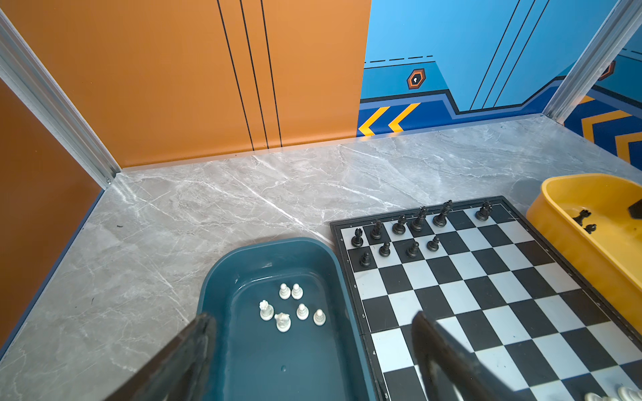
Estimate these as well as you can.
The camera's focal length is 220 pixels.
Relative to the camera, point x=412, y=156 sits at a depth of 51.7 centimeters.
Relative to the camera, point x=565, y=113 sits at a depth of 63.3 centimeters.
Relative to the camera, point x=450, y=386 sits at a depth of 7.9 centimeters.
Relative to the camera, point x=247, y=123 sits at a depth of 53.5 centimeters.
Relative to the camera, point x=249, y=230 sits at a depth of 39.3 centimeters.
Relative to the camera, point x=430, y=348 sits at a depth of 8.2 centimeters.
